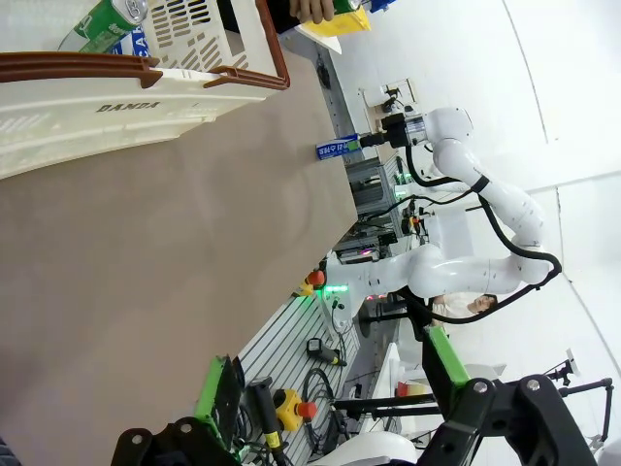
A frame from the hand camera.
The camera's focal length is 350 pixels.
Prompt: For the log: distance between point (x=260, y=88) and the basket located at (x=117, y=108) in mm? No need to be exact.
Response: Straight line: 167 mm.

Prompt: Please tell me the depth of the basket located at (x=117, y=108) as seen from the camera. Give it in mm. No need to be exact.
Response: Its depth is about 246 mm.

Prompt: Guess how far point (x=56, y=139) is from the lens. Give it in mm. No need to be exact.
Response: Looks like 241 mm.

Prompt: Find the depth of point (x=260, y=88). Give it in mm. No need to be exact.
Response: Estimated at 364 mm.

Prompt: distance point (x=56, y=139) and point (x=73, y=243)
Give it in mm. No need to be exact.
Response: 128 mm

